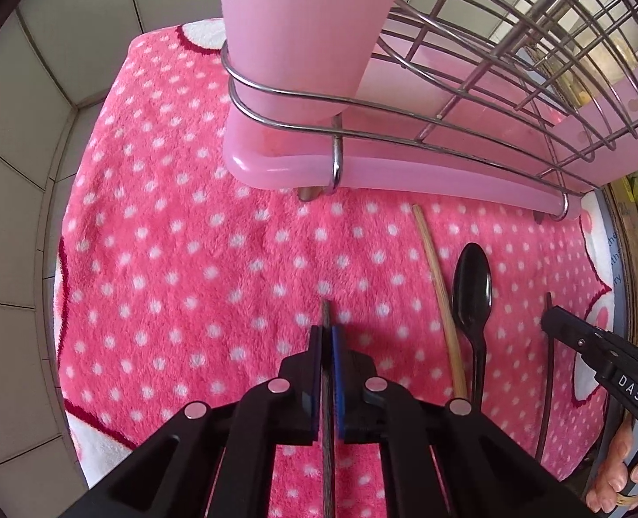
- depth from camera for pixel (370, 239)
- 0.141 meters
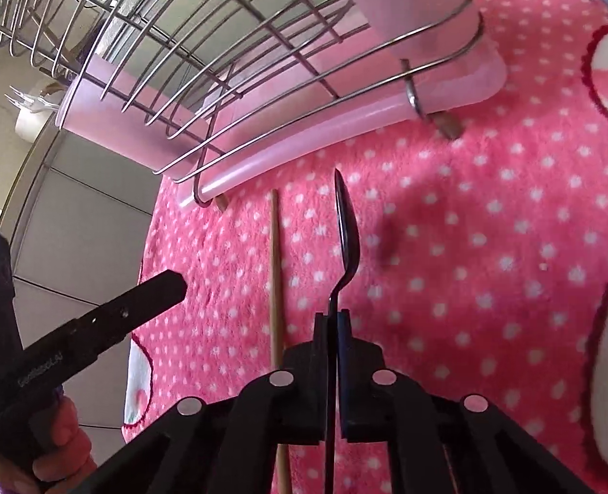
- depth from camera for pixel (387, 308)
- 0.134 meters
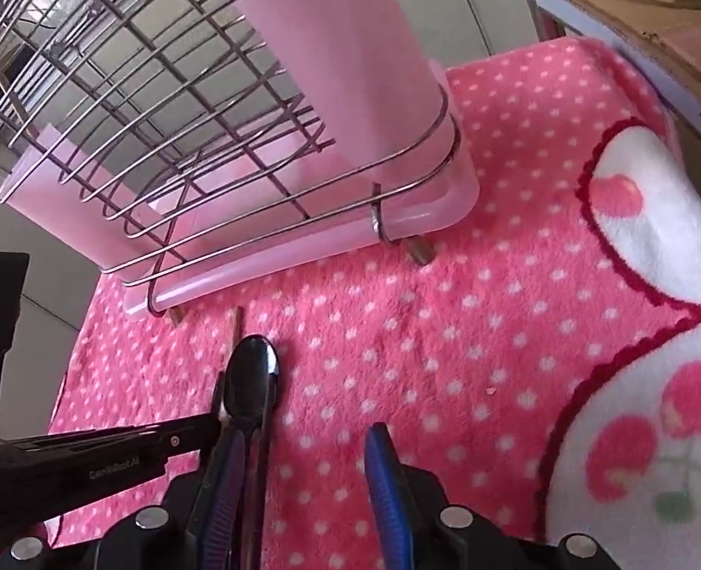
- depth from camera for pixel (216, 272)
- 0.254 meters
